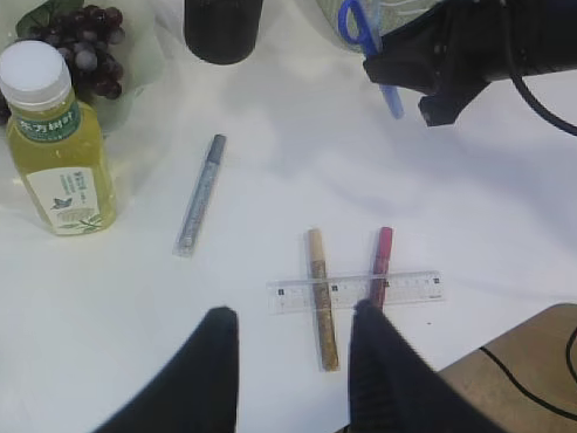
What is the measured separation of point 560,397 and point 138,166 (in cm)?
114.7

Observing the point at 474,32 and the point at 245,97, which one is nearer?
the point at 474,32

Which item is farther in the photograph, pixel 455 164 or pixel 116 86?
pixel 455 164

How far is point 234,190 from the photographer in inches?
21.94

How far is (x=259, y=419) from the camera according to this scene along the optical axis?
1.577 feet

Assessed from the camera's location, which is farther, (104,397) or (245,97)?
(245,97)

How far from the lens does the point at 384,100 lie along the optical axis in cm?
63.5

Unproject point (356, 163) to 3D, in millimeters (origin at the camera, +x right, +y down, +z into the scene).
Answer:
(70, -55, 595)

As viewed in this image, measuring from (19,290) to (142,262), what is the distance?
0.331 feet

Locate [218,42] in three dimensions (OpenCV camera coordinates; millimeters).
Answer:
(-72, -178, 583)

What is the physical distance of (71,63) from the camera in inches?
19.70

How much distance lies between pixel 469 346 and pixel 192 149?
323 millimetres

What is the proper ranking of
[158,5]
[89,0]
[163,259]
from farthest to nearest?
[158,5] → [89,0] → [163,259]

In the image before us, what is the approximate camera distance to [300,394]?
1.620ft

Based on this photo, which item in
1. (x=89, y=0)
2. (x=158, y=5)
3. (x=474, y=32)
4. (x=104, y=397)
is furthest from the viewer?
(x=158, y=5)

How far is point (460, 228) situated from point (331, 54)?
241 mm

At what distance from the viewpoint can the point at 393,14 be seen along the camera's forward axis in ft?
1.92

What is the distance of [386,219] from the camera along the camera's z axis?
57.4 cm

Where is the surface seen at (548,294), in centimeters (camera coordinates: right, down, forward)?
(25.5, 7.6, 57.4)

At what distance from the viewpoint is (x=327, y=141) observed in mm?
600

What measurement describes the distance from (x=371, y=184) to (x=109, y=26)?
29.6 centimetres

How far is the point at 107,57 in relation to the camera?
0.53 meters

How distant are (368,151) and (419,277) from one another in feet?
0.47
